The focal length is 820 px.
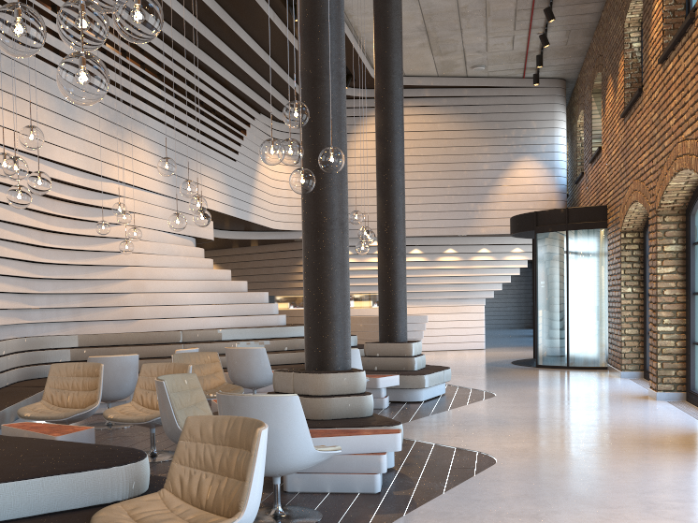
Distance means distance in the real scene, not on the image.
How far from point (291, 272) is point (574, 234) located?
25.4 ft

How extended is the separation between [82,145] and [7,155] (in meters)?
4.44

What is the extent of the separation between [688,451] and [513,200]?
12.8 m

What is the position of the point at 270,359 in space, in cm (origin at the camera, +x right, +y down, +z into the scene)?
(-110, 138, 1153)

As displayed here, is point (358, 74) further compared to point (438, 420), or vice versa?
point (358, 74)

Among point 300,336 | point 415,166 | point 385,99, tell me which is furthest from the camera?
point 415,166

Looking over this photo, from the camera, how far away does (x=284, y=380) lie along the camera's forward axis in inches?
255

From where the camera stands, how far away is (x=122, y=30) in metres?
2.75

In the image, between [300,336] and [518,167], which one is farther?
[518,167]

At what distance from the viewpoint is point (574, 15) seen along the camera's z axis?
15.2 meters

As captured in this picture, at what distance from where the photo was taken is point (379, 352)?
10.7 meters

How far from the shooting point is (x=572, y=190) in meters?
20.8

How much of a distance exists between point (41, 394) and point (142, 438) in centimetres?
166

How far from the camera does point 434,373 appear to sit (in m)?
10.3

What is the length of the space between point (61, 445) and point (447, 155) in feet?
51.9

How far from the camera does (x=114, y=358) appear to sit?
27.0 ft

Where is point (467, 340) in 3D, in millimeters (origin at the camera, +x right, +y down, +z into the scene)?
(2905, 1947, 20485)

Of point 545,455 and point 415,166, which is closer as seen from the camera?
point 545,455

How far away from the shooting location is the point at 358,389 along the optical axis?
6.37 meters

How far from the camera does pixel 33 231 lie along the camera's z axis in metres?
9.15

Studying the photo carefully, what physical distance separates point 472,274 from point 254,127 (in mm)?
6586

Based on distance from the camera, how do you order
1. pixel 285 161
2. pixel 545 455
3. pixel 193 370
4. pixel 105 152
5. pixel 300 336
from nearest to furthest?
pixel 285 161, pixel 545 455, pixel 193 370, pixel 105 152, pixel 300 336

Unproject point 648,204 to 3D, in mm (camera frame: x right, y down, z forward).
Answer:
(3677, -681, 10569)
